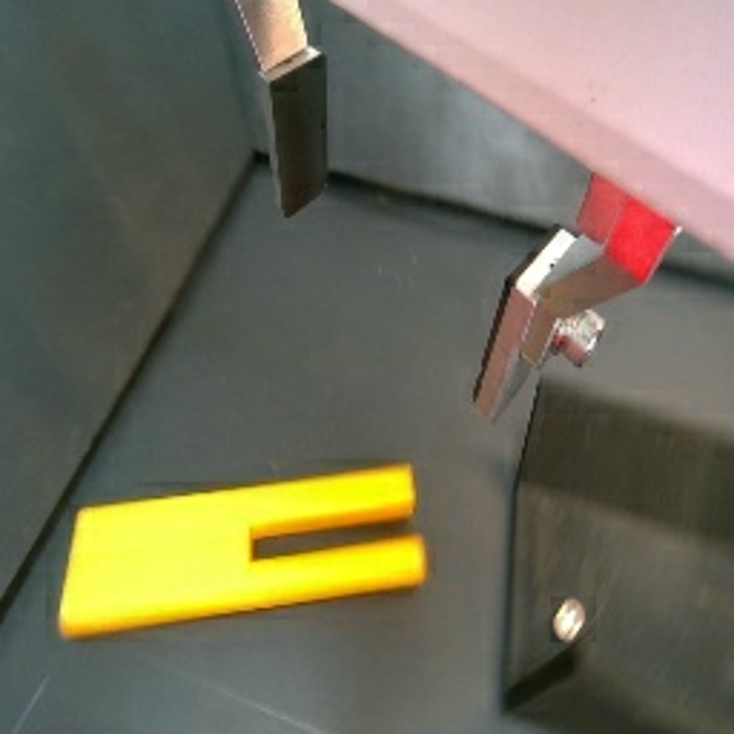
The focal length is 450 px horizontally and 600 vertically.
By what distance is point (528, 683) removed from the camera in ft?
0.516

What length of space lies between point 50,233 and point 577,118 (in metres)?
0.244

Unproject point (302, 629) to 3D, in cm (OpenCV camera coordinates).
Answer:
(-2.4, 8.4, 19.3)

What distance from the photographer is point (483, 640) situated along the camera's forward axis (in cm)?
19.3

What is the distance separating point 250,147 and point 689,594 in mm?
329

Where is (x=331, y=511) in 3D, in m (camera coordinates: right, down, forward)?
(-0.012, 0.048, 0.202)

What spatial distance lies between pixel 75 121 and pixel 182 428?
136 millimetres

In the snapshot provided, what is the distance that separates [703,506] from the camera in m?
0.205

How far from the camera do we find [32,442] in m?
0.203

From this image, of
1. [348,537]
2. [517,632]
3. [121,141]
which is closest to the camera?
[517,632]

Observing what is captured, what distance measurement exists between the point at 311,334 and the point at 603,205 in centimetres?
18.9

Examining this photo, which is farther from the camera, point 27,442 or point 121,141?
point 121,141

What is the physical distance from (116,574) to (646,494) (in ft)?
0.783

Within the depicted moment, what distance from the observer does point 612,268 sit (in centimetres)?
9.6

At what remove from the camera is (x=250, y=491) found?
205mm

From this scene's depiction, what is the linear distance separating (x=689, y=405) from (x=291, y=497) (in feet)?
0.736

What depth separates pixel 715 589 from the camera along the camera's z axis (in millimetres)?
198

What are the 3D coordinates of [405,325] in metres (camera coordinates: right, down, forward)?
(0.028, -0.020, 0.271)

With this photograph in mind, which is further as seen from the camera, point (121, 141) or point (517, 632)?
point (121, 141)

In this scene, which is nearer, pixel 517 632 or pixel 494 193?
pixel 517 632

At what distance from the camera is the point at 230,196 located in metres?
0.312

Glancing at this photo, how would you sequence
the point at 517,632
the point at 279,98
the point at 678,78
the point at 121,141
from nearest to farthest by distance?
the point at 678,78 < the point at 279,98 < the point at 517,632 < the point at 121,141

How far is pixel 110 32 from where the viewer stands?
0.852ft
